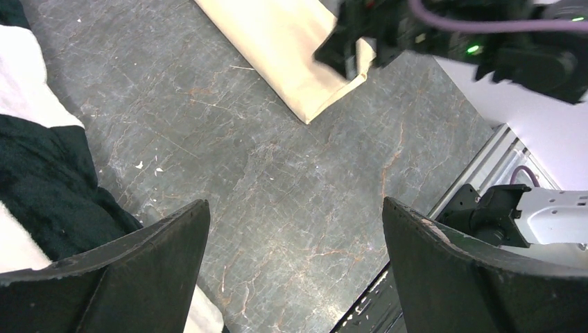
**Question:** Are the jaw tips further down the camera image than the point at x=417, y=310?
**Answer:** No.

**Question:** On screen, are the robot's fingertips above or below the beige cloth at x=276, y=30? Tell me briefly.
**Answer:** In the image, the robot's fingertips are below the beige cloth at x=276, y=30.

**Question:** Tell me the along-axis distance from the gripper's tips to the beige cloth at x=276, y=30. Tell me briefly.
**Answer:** 15.7 in in the pointing direction.

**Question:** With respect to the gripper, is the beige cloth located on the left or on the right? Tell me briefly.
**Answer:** left

